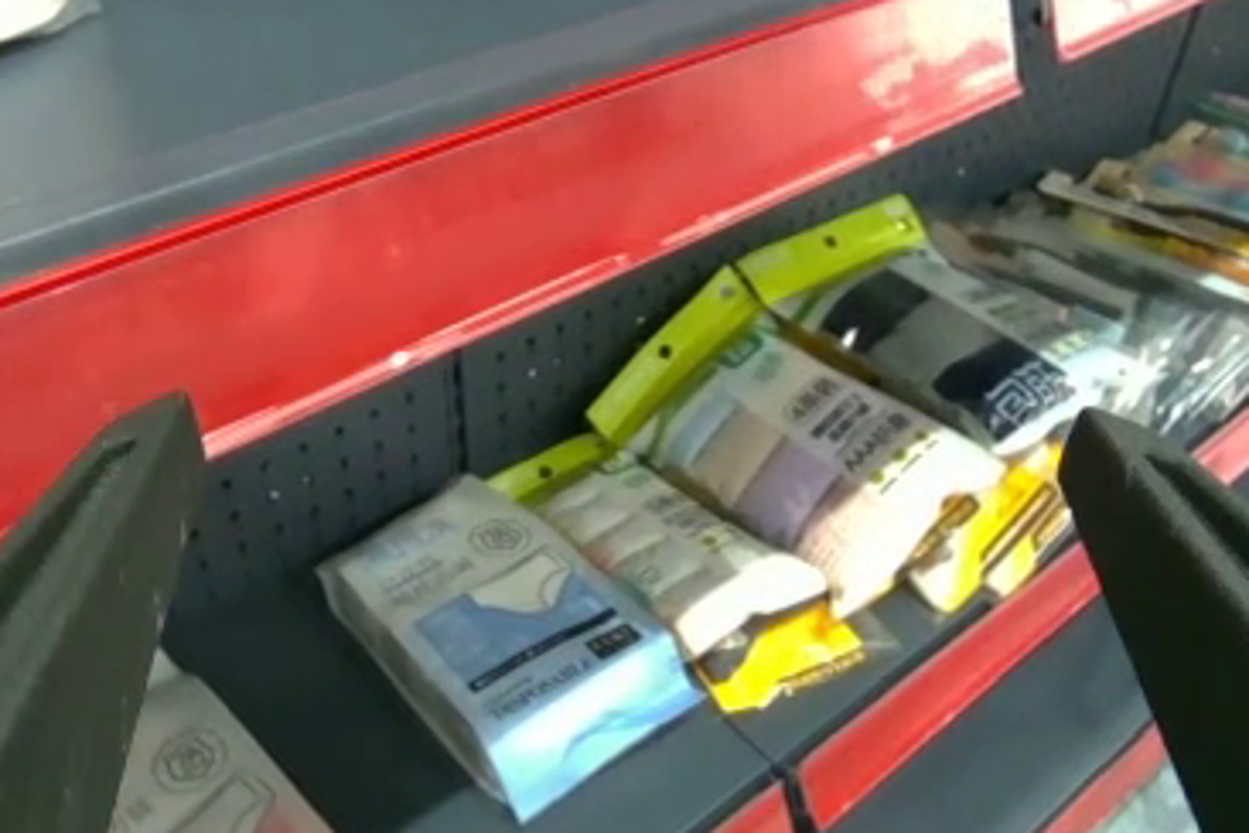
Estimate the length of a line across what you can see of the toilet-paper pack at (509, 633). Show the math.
Actual size ≈ 12.8 cm
Endpoints: (420, 709), (592, 564)
Size in pixels = √((592 − 420)² + (709 − 564)²) = 225 px
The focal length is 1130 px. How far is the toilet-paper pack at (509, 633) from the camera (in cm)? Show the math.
Depth = focal length × actual size ÷ size in pixels = 1130 × 12.8 ÷ 225 = 64.3 cm
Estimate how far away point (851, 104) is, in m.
0.282
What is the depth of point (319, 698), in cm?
64.1
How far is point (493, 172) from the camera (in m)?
0.229
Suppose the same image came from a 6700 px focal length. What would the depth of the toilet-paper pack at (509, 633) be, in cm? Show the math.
Depth = focal length × actual size ÷ size in pixels = 6700 × 12.8 ÷ 225 = 381.2 cm
